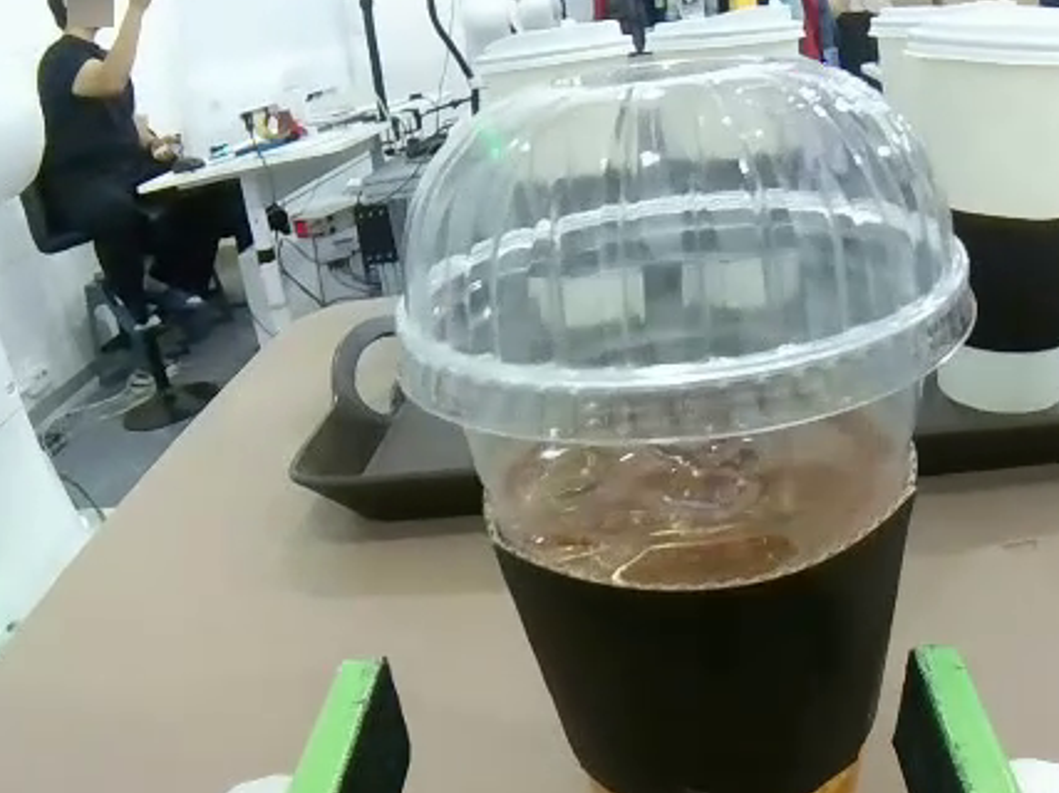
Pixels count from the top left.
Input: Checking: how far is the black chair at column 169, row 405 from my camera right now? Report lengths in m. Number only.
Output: 2.803
